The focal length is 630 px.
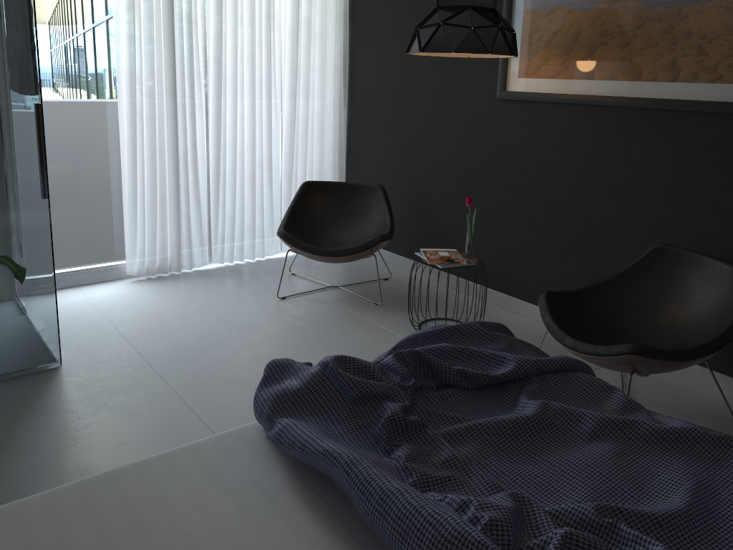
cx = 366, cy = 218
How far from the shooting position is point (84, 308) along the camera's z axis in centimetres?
387

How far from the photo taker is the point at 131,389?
2.91 metres

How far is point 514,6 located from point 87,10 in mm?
2668

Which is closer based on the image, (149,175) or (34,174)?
(34,174)

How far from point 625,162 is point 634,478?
85.1 inches

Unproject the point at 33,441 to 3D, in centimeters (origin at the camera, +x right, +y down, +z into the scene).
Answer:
(-131, 87, 248)

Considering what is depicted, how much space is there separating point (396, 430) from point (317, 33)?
12.9ft

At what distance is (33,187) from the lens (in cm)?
288

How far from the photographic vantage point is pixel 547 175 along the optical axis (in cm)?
373

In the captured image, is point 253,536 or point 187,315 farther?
point 187,315

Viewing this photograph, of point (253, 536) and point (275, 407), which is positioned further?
point (275, 407)

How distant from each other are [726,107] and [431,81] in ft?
6.54

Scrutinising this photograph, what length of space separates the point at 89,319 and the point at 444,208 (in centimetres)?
239

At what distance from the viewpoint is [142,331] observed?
355 cm

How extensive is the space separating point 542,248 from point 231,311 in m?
1.93

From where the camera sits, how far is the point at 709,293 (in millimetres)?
2859

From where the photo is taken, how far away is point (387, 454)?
1.56 meters

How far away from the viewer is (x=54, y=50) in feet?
13.0

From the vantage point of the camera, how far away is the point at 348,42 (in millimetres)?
5124

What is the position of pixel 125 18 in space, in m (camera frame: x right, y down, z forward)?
(-1.55, -1.29, 4.08)

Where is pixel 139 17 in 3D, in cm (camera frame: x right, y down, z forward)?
(-147, -130, 409)

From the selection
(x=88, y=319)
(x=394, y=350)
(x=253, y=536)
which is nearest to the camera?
(x=253, y=536)

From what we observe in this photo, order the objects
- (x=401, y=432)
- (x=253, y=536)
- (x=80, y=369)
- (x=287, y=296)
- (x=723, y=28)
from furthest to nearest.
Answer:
(x=287, y=296) > (x=80, y=369) > (x=723, y=28) > (x=401, y=432) > (x=253, y=536)
